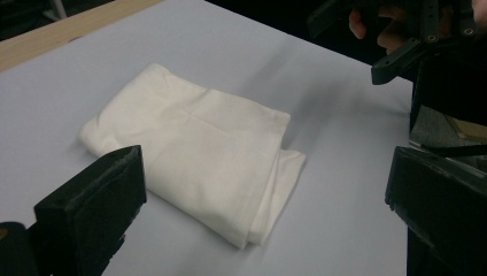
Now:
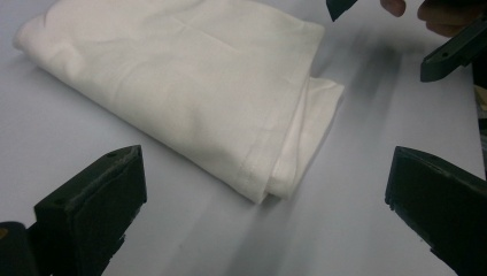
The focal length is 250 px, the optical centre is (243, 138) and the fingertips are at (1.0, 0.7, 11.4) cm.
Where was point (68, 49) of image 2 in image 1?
[112, 142]
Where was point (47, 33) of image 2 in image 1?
[99, 131]
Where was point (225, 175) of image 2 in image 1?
[220, 230]
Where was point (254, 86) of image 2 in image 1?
[239, 163]
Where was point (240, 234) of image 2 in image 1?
[229, 270]
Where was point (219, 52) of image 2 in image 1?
[215, 136]
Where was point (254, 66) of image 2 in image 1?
[239, 146]
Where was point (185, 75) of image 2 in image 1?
[192, 157]
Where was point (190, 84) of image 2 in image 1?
[195, 165]
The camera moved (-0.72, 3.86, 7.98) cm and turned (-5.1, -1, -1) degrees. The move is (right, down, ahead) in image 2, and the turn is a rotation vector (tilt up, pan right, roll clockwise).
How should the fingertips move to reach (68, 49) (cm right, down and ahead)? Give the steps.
Same point in image 1: (112, 142)
Lens distortion: small
With the camera's turn undone = (112, 142) rotated by (5.1, 1, 1) degrees = (117, 118)
Disparity in y = 118 - 49 = 69 px
Pixels from centre = 118 - 138 = -20 px
Depth = (focal length × move down - pixels from centre × move ahead) / disparity = (250 × 3.86 - (-20) × 7.98) / 69 = (965 - (-159.6)) / 69 = 1124.6 / 69 = 16.3 cm
Right of the camera ≈ -11.6 cm
Down from the camera ≈ -5.8 cm
From the fingertips = (right, down, depth) - fingertips = (-11.6, -5.8, 16.3) - (1.0, 0.7, 11.4) = (-12.6, -6.5, 4.9) cm
Between the fingers? no
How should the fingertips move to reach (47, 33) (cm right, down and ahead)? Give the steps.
Same point in image 1: (99, 131)
Lens distortion: small
With the camera's turn undone = (99, 131) rotated by (5.1, 1, 1) degrees = (104, 106)
Disparity in y = 106 - 33 = 73 px
Pixels from centre = 106 - 138 = -32 px
Depth = (focal length × move down - pixels from centre × move ahead) / disparity = (250 × 3.86 - (-32) × 7.98) / 73 = (965 - (-255.36)) / 73 = 1220.36 / 73 = 16.7 cm
Right of the camera = (x - centre x) × depth / focal length = (47 - 243) × 16.7 / 250 = -13.1 cm
Down from the camera = (y - centre y) × depth / focal length = (33 - 138) × 16.7 / 250 = -7.0 cm
From the fingertips = (right, down, depth) - fingertips = (-13.1, -7.0, 16.7) - (1.0, 0.7, 11.4) = (-14.1, -7.7, 5.3) cm
Between the fingers? no
